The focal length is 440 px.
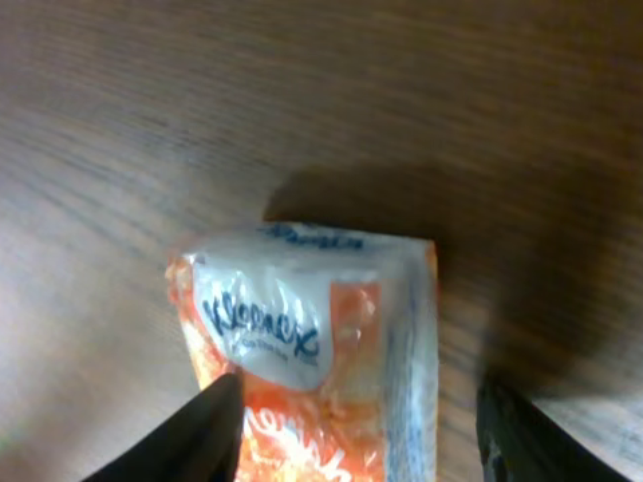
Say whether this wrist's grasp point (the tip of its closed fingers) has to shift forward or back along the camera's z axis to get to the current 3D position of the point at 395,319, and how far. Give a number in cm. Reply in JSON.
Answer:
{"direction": "back", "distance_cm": 1.8}

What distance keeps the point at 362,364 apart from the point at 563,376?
0.042 m

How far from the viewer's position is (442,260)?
0.290 feet

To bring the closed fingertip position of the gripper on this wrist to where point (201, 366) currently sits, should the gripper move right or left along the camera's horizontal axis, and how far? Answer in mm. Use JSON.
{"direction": "left", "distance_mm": 34}

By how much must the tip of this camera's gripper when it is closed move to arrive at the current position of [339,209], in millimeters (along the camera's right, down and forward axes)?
(-3, -42, 3)

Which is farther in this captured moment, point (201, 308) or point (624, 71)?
point (201, 308)

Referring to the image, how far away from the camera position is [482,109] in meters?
0.074

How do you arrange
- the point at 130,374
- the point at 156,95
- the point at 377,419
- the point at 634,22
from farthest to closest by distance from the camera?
the point at 130,374 > the point at 156,95 > the point at 377,419 > the point at 634,22

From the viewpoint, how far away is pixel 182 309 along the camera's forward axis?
0.096 m

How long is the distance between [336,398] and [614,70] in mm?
71

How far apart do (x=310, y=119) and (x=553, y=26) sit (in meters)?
0.049

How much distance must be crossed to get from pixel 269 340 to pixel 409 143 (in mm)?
46

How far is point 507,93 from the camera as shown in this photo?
0.071m

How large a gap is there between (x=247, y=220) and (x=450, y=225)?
0.174 feet

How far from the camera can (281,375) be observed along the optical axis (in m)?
0.084

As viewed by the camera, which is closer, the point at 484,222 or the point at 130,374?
the point at 484,222

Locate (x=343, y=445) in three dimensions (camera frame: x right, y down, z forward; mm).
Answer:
(4, 39, 82)

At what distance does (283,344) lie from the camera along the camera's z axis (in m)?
0.081

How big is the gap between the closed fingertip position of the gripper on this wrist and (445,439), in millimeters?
29

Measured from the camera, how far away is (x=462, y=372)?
0.095m

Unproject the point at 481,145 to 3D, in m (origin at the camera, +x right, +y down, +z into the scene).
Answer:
(0.029, -0.017, 0.076)

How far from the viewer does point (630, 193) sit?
6.6cm

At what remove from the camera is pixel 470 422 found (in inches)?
3.91

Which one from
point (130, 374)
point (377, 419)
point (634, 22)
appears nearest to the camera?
point (634, 22)

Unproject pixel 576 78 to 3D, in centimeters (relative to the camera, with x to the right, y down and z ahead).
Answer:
(4.0, -2.6, 6.5)

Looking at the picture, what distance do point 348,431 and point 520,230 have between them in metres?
0.049

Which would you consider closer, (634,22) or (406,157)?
(634,22)
